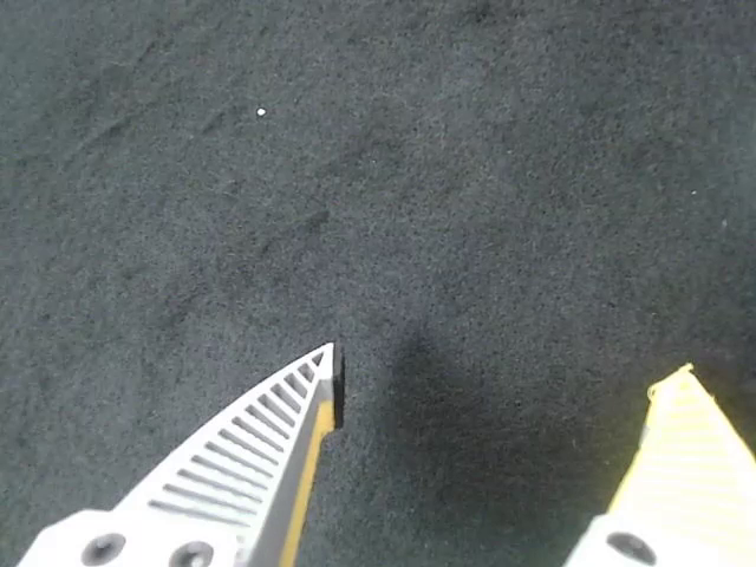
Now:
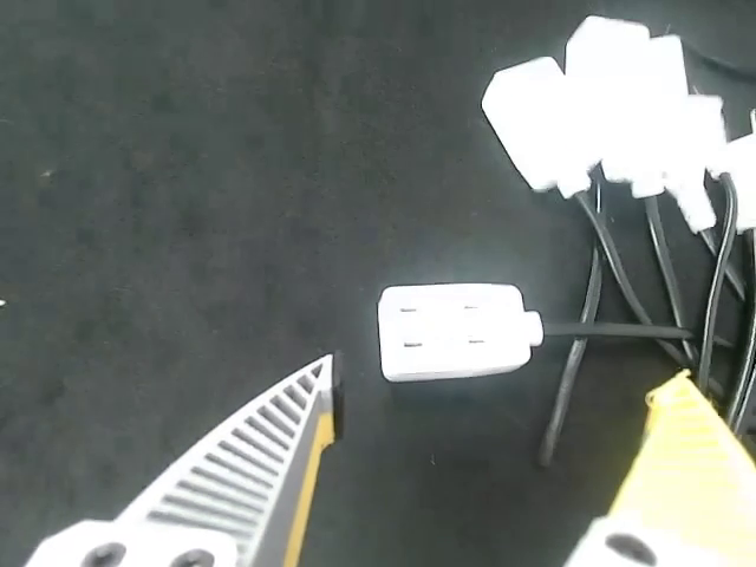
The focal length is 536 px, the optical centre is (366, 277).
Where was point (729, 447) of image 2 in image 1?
on the gripper
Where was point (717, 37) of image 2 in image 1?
out of view
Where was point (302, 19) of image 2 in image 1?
out of view
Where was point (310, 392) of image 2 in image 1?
on the gripper
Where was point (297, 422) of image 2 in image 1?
on the gripper
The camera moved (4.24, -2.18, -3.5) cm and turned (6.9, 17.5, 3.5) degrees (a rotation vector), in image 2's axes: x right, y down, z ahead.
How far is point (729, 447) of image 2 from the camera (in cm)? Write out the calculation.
Same point in image 1: it moves with the camera, so can't triangulate
Estimated depth: about 9.4 cm
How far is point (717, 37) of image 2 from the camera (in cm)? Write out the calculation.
Same point in image 1: out of view, so can't triangulate
Estimated depth: about 23.6 cm
